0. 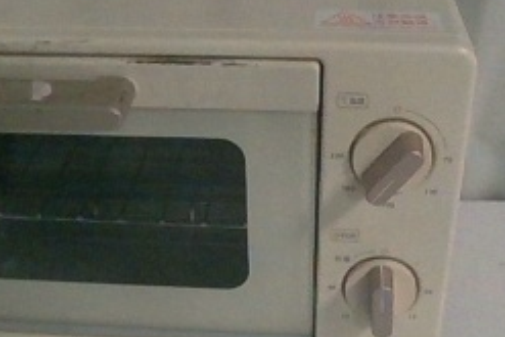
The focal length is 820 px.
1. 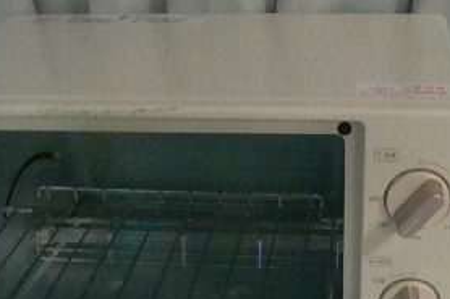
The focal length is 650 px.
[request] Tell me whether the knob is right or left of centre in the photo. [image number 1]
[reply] right
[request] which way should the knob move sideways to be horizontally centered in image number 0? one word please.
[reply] left
